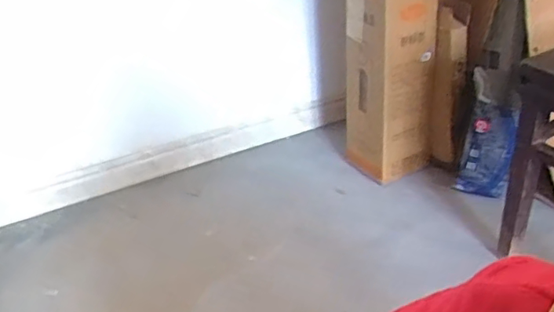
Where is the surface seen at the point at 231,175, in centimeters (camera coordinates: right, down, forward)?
(-14.1, 6.0, 178.7)

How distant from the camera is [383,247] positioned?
156.3 centimetres

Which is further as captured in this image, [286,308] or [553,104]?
[286,308]

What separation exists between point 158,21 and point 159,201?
0.556m

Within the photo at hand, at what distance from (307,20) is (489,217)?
2.488 ft

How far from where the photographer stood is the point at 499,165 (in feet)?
5.529

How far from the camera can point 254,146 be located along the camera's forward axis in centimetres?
210.2

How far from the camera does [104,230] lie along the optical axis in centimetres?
166.2

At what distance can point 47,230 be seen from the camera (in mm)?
1631

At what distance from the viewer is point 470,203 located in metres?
1.709

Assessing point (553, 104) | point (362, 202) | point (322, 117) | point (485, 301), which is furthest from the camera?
point (322, 117)

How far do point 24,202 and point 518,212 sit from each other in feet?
4.704

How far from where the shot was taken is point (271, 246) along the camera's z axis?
152.5 cm

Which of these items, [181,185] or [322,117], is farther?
[322,117]

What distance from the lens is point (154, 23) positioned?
1.497m

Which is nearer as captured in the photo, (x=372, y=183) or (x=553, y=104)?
(x=553, y=104)

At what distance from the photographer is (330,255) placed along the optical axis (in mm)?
1541

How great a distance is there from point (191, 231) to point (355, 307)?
1.614 feet

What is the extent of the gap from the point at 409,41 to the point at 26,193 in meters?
1.270

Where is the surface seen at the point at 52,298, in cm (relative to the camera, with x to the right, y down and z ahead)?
(-55.1, 34.9, 140.5)

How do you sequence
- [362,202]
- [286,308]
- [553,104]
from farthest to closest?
[362,202] > [286,308] > [553,104]

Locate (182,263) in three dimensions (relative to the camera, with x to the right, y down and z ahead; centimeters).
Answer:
(-24.9, 28.3, 151.3)

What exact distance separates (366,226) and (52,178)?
0.967m
